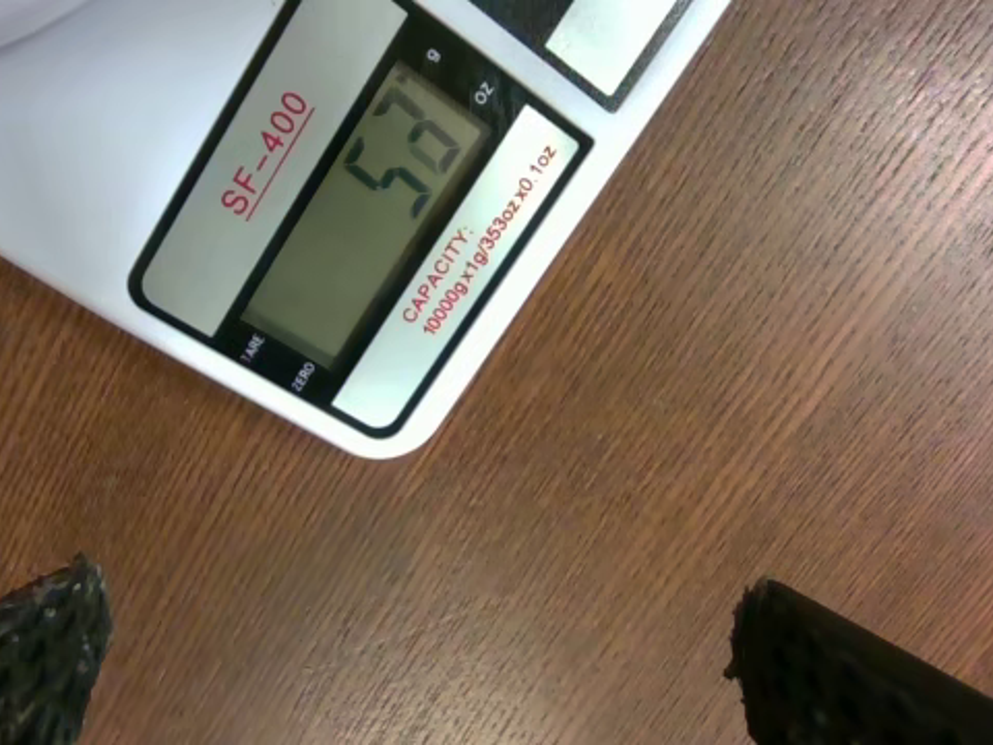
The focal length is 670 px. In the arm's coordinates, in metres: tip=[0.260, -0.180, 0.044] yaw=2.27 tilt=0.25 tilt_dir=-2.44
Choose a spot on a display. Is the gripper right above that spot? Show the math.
Display: pixel (402, 164)
Spot straight below the gripper: (430, 476)
Gap right in the picture ≈ -0.006 m
Gap up in the picture ≈ 0.065 m
Picture right, in the arm's axes = (cos(yaw), sin(yaw)) = (cos(2.27), sin(2.27)) = (-0.644, 0.765)
Picture up, in the arm's axes = (-sin(yaw), cos(yaw)) = (-0.765, -0.644)
Move = gap right * picture right + gap up * picture up = -0.006 * (-0.644, 0.765) + 0.065 * (-0.765, -0.644) = (-0.046, -0.046) m
Goal = tip + move = (0.260, -0.180) + (-0.046, -0.046) = (0.214, -0.226) m
Distance to move = sqrt((-0.046)^2 + (-0.046)^2) = 0.065 m
Lined up (within 0.02 m)? 0.065 >= 0.02, so no
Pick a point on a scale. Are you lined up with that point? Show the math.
Scale: pixel (292, 176)
Spot straight below the gripper: (430, 476)
Gap right in the picture ≈ -0.024 m
Gap up in the picture ≈ 0.062 m
Picture right, in the arm's axes = (cos(yaw), sin(yaw)) = (cos(2.27), sin(2.27)) = (-0.644, 0.765)
Picture up, in the arm's axes = (-sin(yaw), cos(yaw)) = (-0.765, -0.644)
Move = gap right * picture right + gap up * picture up = -0.024 * (-0.644, 0.765) + 0.062 * (-0.765, -0.644) = (-0.032, -0.058) m
Goal = tip + move = (0.260, -0.180) + (-0.032, -0.058) = (0.228, -0.238) m
Distance to move = sqrt((-0.032)^2 + (-0.058)^2) = 0.066 m
Lined up (within 0.02 m)? 0.066 >= 0.02, so no
